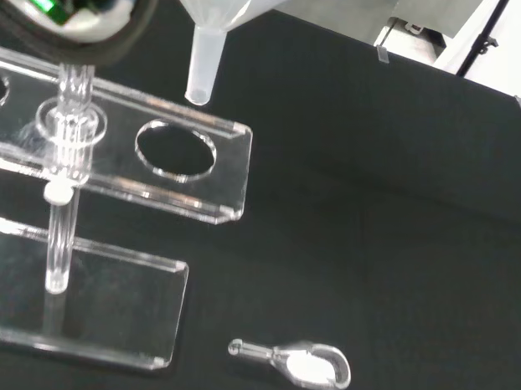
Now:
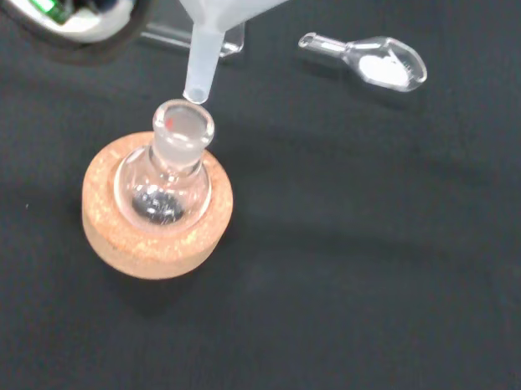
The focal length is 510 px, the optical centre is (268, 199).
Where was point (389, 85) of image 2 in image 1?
[317, 387]
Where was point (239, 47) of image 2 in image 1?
[166, 362]
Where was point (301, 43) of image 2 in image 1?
[230, 350]
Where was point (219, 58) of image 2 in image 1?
[148, 370]
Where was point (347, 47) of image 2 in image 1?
[273, 353]
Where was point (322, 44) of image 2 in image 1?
[250, 352]
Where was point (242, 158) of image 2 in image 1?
out of view
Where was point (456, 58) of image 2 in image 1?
[387, 343]
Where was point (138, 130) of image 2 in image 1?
out of view
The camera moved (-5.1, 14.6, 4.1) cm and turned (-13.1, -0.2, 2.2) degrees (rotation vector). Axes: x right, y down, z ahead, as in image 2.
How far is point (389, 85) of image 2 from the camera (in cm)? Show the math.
Match in image 1: (317, 387)
Lens distortion: small
Without the rotation = (317, 387) rotated by (13.1, 0.2, -2.2) degrees = (321, 261)
Parallax in y = 261 − 85 = 176 px
Pixels from centre = 261 − 199 = 62 px
Depth = (focal length × move down − pixels from centre × move ahead) ÷ parallax = (510 × 14.6 − 62 × 4.1) ÷ 176 = (7446 − 254.2) ÷ 176 = 7191.8 ÷ 176 = 40.9 cm
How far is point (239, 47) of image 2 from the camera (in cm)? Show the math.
Match in image 1: (166, 362)
Lens distortion: small
Without the rotation = (166, 362) rotated by (13.1, 0.2, -2.2) degrees = (176, 244)
Parallax in y = 244 − 47 = 197 px
Pixels from centre = 244 − 199 = 45 px
Depth = (focal length × move down − pixels from centre × move ahead) ÷ parallax = (510 × 14.6 − 45 × 4.1) ÷ 197 = (7446 − 184.5) ÷ 197 = 7261.5 ÷ 197 = 36.9 cm
